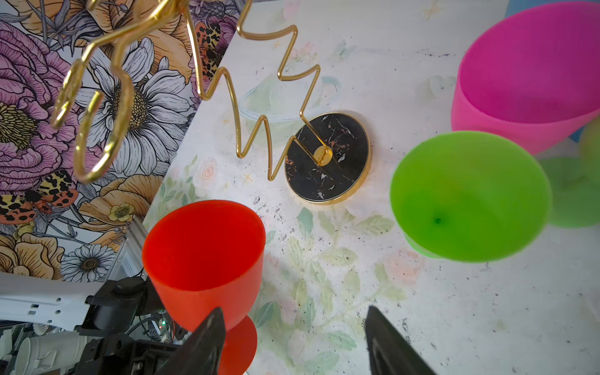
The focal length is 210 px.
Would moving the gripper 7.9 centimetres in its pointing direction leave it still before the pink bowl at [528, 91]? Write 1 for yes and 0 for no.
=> 1
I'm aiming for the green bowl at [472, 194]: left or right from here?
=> Right
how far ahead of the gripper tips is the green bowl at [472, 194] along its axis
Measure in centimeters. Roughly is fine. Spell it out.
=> Eleven centimetres
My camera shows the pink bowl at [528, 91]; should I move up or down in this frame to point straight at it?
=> Up
